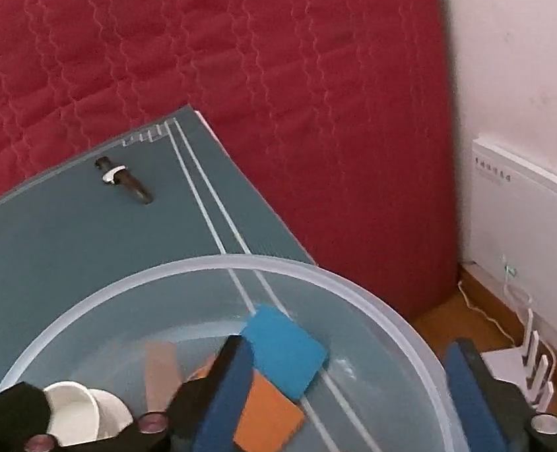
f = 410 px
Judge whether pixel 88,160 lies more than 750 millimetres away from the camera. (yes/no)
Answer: no
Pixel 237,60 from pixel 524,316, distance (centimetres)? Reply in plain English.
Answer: The 3D distance between pixel 237,60 and pixel 524,316 comes to 80.5 centimetres.
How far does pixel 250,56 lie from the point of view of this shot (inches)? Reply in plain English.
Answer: The depth of pixel 250,56 is 23.8 inches.
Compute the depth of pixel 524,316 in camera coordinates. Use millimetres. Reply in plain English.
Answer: Pixel 524,316 lies at roughly 785 millimetres from the camera.
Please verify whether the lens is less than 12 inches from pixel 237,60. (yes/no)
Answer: no
